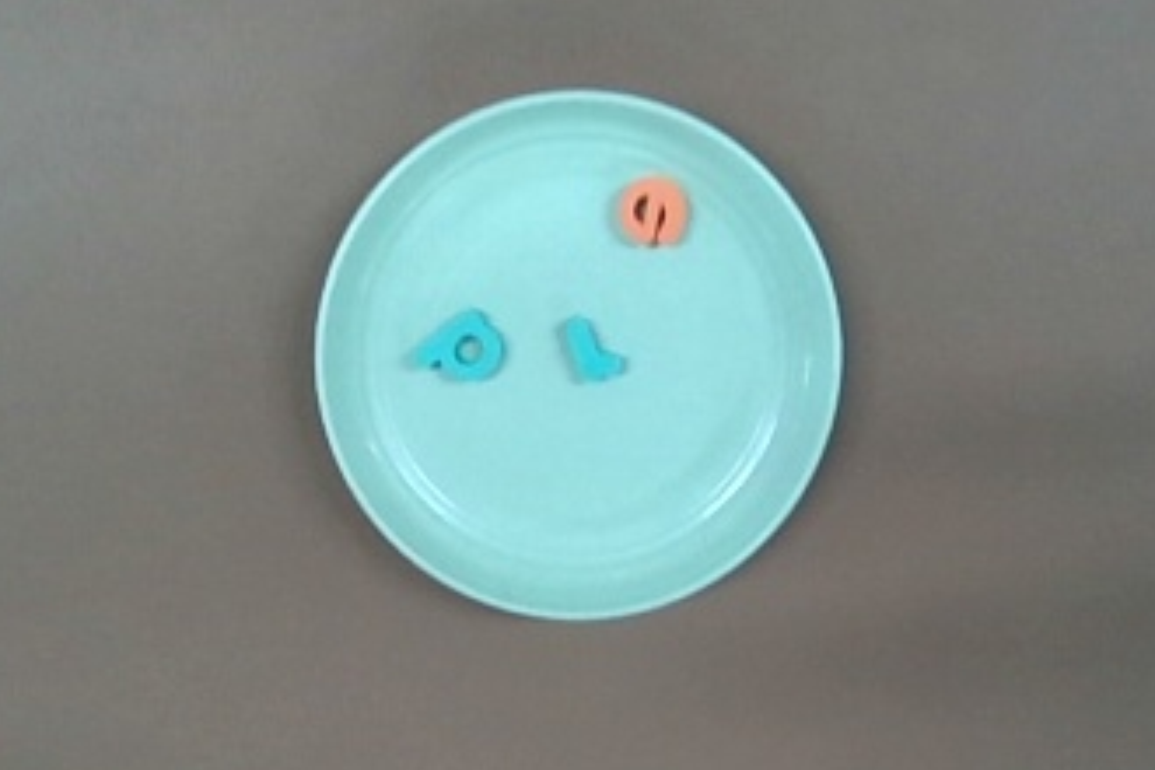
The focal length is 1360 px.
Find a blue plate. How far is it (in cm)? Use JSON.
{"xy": [579, 418], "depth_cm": 53.6}
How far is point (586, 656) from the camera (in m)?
0.567
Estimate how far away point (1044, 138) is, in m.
0.515
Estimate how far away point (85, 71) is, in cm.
50.2
